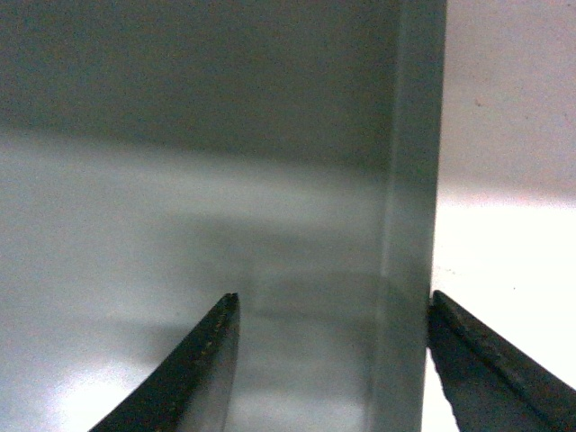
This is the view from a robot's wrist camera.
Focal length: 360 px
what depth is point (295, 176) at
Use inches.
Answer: ~4.3in
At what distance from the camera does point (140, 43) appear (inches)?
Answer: ~4.5in
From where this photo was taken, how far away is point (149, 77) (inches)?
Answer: ~4.5in
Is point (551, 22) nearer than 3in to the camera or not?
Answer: no
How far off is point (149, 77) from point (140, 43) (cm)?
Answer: ~1.2cm
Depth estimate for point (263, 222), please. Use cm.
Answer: ~10.8cm
